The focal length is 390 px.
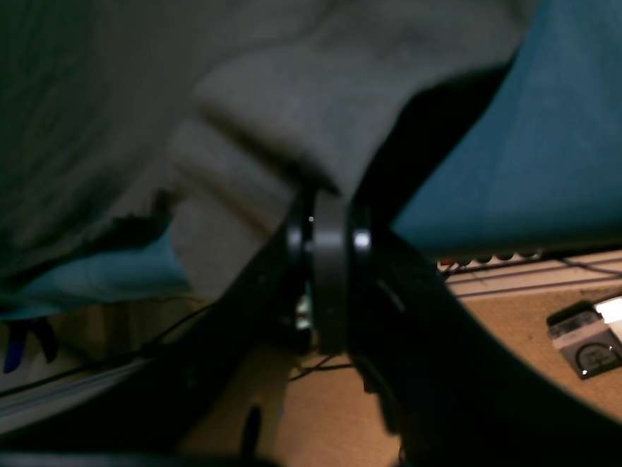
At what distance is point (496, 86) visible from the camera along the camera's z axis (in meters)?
0.13

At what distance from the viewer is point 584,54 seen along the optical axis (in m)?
0.12

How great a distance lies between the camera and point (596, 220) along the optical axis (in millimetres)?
119

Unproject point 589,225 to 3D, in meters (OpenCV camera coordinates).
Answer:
(0.092, -0.003, 0.121)

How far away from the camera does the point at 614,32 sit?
11.4 cm

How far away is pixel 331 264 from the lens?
0.09 metres

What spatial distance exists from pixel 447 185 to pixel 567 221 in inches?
1.64

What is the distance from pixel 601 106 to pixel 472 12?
5.2 cm

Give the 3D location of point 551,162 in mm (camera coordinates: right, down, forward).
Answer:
(81, -24, 125)

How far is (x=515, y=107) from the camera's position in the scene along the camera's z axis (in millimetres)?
130

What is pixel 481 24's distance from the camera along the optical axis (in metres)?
0.13

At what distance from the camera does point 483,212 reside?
138 mm

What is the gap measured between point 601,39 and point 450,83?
1.88 inches

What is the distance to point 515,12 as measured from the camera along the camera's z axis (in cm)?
12.6

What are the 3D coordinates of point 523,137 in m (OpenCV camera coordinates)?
(0.075, -0.034, 0.130)

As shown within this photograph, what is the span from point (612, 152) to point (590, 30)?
0.04m

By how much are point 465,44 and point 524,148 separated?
4.1 cm
